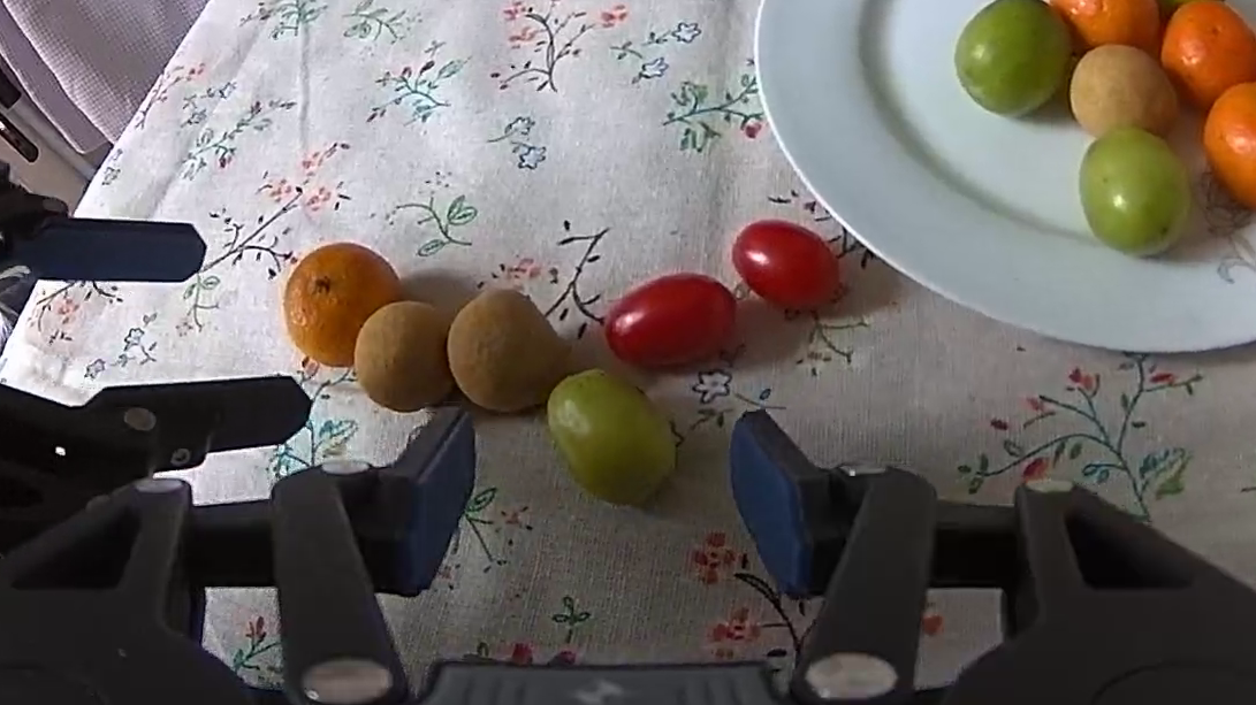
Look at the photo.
Discarding the one that sits lower in the picture, which of the green oval fruit near <613, 436> or the mandarin near <336, 301> is kept?
[A] the mandarin [B] the green oval fruit
Answer: A
Asked to hand over the left-hand one of the two as seen in the picture, which would you give, the green oval fruit near <613, 436> or the mandarin near <336, 301>?
[A] the green oval fruit [B] the mandarin
Answer: B
If the green oval fruit near <613, 436> tows the mandarin near <336, 301> behind it, which way is the pair heading in the image, left or right?
[A] right [B] left
Answer: A
